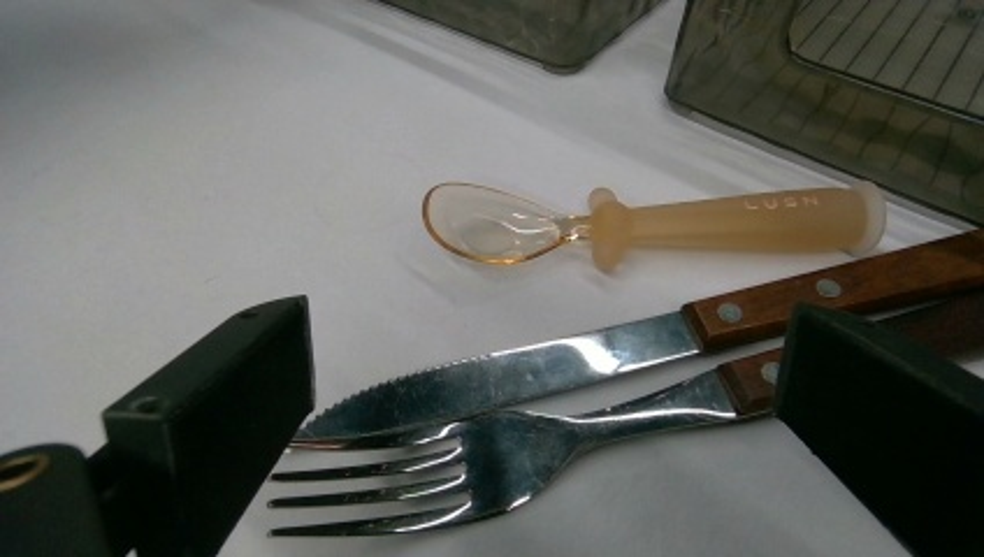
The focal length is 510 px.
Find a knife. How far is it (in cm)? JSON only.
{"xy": [896, 279], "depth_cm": 13.0}
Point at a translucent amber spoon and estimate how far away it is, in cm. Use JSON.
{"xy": [490, 226], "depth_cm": 16.2}
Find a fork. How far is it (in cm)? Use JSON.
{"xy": [518, 446], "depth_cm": 11.8}
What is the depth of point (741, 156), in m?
0.176
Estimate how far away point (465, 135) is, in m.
0.190
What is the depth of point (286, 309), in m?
0.077
